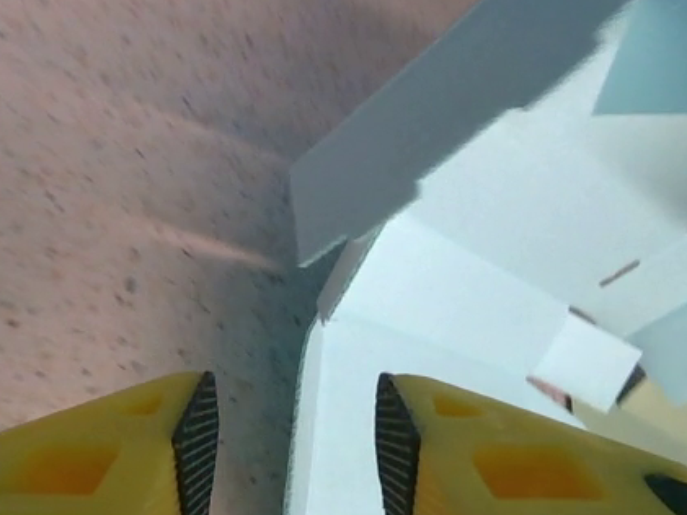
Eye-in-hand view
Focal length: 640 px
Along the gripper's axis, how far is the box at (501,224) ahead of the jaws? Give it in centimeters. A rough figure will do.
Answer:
14 cm.
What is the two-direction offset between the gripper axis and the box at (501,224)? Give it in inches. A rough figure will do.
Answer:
Right by 3 in, then down by 2 in.
